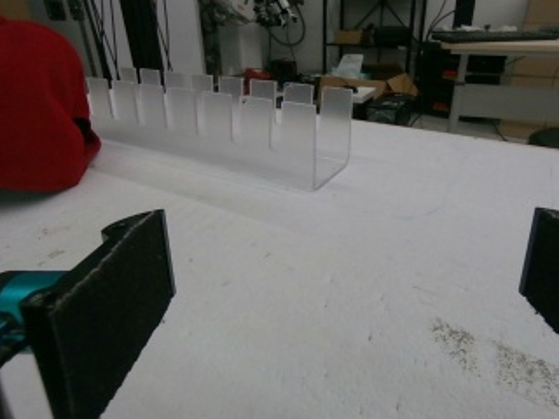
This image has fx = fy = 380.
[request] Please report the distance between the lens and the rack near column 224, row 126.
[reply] Around 315 mm
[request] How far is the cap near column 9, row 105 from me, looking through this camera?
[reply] Around 276 mm
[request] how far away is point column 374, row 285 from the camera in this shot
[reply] Around 193 mm
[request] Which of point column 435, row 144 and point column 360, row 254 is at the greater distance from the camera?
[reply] Point column 435, row 144
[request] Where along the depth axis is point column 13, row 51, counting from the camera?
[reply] Around 286 mm
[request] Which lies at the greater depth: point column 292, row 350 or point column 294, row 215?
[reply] Point column 294, row 215
